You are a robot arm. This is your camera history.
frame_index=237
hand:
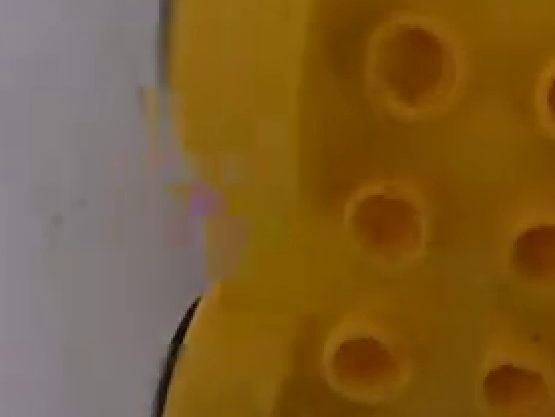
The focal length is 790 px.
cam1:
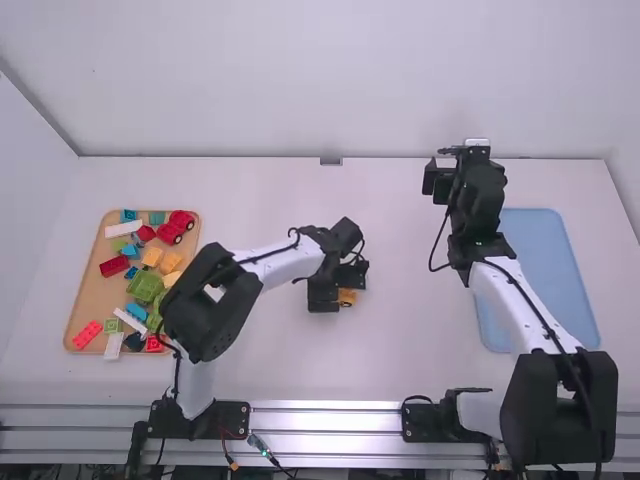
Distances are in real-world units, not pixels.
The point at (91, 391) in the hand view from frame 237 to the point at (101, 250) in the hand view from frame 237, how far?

Just about 0.024 m.

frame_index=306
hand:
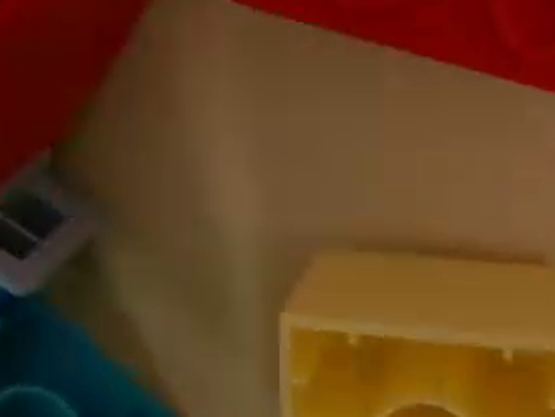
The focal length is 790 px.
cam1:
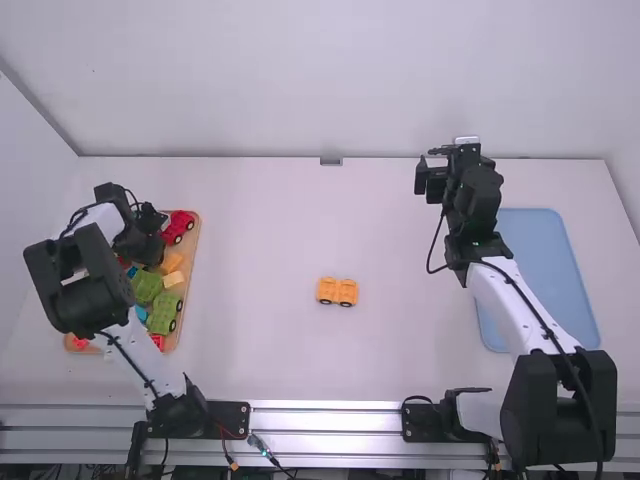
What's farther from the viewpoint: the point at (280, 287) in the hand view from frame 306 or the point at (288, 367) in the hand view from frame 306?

That would be the point at (280, 287) in the hand view from frame 306.

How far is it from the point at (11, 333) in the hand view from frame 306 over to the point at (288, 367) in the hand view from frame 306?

Just about 0.048 m.

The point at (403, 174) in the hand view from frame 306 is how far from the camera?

0.100 m from the camera.

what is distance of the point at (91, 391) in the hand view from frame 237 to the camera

0.123 m.

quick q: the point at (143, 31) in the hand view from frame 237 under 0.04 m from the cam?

No.

